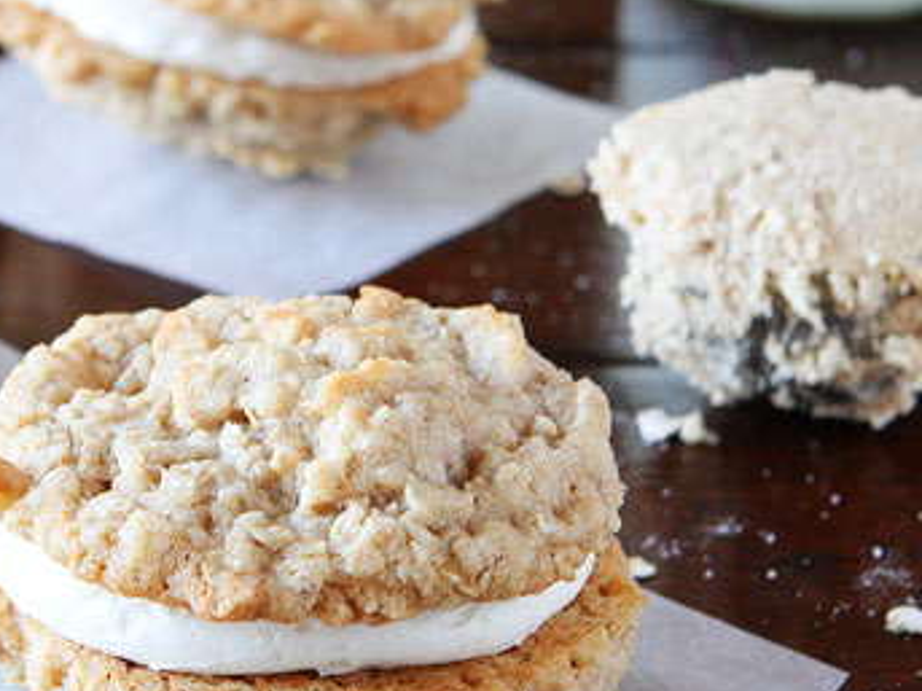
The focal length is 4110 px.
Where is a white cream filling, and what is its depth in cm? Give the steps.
Pixel: (254, 641)
Endpoints: (12, 603), (549, 619)
Size in pixels = √((549 − 12)² + (619 − 603)²) = 537 px
Physical size ≈ 5.4 cm
Depth = focal length × physical size / size in pixels = 4110 × 5.4 / 537 = 41.3 cm
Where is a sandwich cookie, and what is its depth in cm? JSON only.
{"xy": [299, 541], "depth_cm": 41.2}
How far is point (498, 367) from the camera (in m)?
0.441
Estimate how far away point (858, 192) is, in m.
0.492
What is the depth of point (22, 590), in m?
0.423
